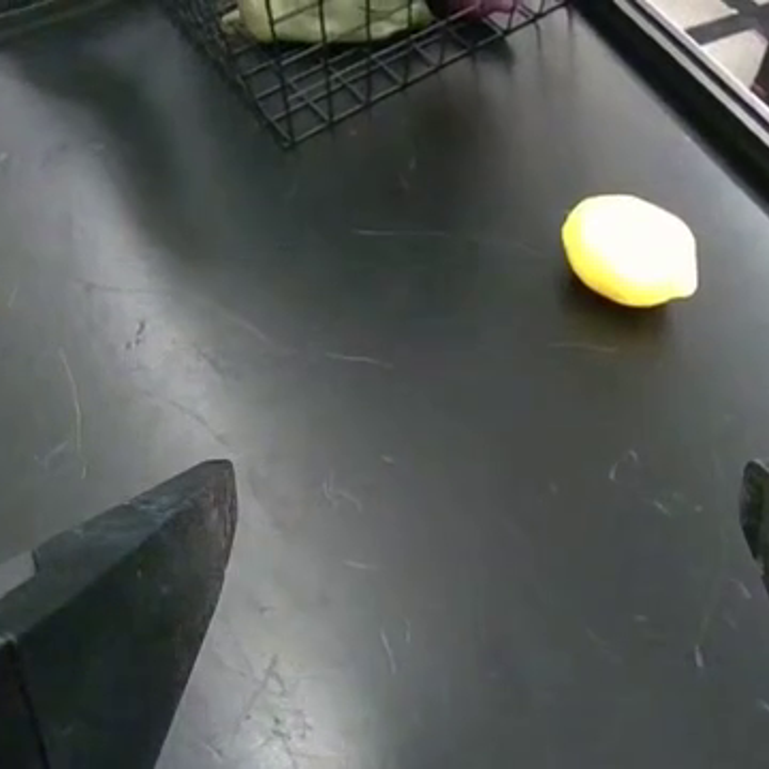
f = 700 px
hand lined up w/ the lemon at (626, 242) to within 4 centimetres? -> No
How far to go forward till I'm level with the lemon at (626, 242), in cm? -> 24.0
